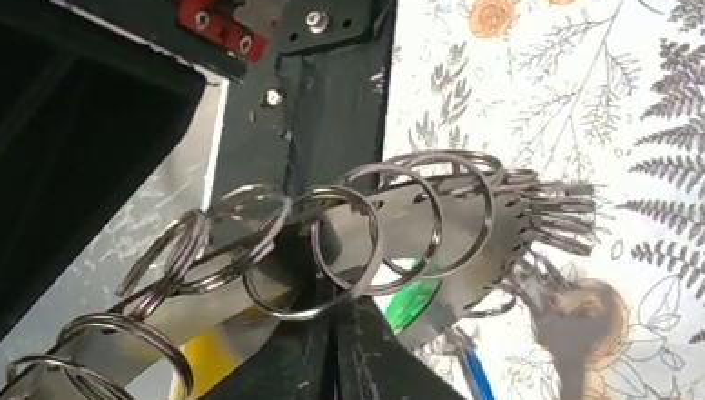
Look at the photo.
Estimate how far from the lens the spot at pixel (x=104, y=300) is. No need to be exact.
53cm

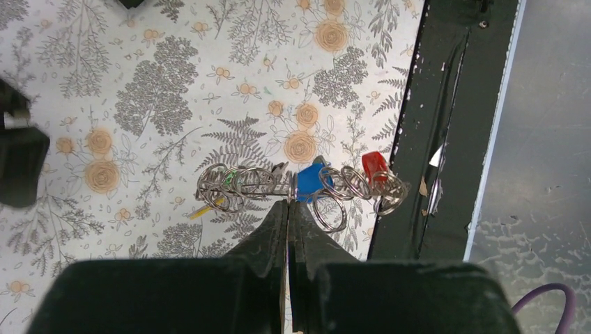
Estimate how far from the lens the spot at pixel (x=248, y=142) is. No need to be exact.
37cm

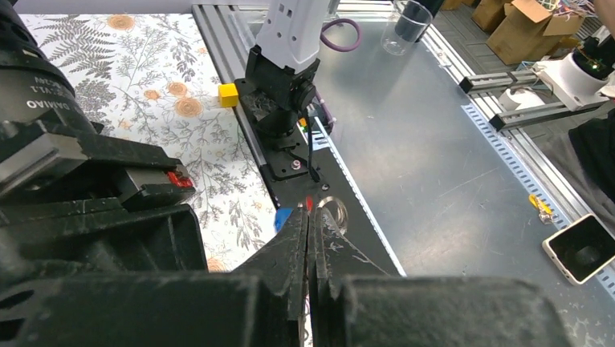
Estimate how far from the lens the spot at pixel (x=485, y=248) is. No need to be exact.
53cm

